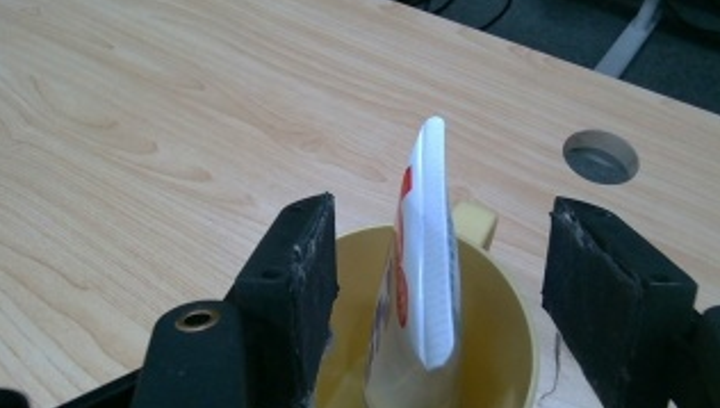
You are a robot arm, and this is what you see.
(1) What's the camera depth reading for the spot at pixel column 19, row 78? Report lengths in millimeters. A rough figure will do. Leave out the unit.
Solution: 399
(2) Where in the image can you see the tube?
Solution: column 429, row 254
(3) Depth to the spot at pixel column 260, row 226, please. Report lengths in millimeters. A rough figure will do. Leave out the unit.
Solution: 300
